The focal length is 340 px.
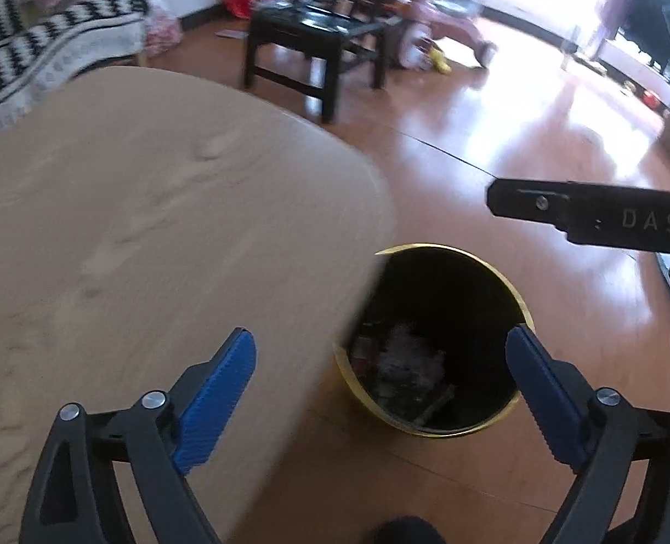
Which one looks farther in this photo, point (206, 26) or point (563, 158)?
point (206, 26)

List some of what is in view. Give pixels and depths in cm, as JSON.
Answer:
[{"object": "light wooden table", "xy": [130, 239], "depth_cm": 18.6}]

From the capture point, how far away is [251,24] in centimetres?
88.1

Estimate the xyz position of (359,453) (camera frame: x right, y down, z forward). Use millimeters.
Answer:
(32, 310, 512)

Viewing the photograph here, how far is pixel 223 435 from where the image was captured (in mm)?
135

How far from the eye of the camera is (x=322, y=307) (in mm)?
171

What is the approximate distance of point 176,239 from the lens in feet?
0.615

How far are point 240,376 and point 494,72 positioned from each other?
1.826 metres

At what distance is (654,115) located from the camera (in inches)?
62.16

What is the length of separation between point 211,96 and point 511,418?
0.686 meters

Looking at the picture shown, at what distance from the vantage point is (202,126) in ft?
0.807

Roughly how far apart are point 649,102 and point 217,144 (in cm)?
328.4

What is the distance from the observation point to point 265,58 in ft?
4.019

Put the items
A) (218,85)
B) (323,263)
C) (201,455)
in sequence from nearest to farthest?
1. (201,455)
2. (323,263)
3. (218,85)

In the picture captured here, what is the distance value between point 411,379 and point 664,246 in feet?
1.660

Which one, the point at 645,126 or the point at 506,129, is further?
the point at 645,126

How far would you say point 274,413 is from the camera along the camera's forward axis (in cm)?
14.2

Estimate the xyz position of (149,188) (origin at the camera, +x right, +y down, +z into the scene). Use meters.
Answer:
(-0.134, -0.055, 0.208)
